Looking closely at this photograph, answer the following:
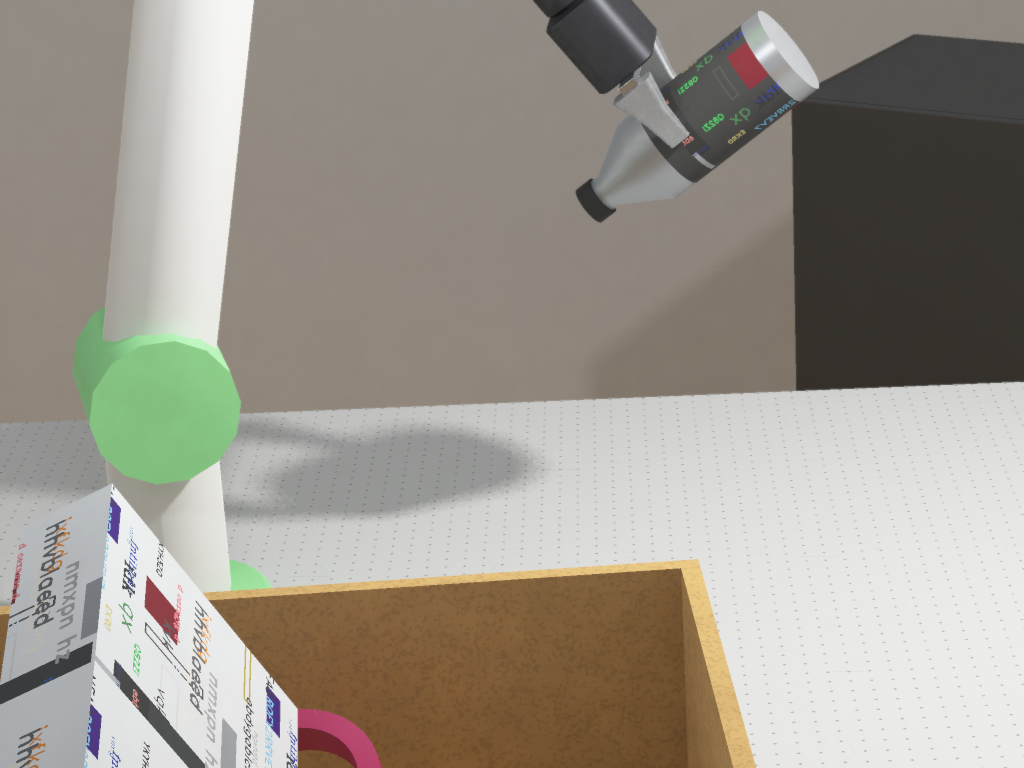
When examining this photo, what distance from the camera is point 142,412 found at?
72.61 inches

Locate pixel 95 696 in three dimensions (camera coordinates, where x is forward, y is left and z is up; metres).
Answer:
(1.314, 0.201, -0.151)

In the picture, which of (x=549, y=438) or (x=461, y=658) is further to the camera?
(x=549, y=438)

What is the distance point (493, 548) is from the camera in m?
2.085

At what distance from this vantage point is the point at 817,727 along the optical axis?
1786 mm

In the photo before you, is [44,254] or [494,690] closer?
[494,690]

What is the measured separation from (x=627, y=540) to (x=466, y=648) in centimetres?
46.8

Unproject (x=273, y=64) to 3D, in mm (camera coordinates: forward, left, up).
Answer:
(4090, 358, 480)

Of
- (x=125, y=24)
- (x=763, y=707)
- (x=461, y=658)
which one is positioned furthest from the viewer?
(x=125, y=24)

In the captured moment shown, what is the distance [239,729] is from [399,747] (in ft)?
0.708

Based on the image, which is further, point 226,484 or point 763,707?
point 226,484

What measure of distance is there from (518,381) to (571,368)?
3.47 inches

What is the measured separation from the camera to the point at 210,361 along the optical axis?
1845 mm

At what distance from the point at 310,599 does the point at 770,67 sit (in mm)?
525

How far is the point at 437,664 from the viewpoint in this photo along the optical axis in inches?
64.46

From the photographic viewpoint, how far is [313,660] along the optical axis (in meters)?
1.632

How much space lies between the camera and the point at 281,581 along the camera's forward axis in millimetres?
2048

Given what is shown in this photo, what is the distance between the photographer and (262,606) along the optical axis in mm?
1618

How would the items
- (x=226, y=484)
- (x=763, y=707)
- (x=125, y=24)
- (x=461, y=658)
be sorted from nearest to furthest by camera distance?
(x=461, y=658) → (x=763, y=707) → (x=226, y=484) → (x=125, y=24)

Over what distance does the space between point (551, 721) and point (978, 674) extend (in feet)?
1.145

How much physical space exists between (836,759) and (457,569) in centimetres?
40.9

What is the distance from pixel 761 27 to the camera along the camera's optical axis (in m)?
1.882

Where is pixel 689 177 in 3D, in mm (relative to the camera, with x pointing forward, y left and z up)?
(1923, -125, 146)
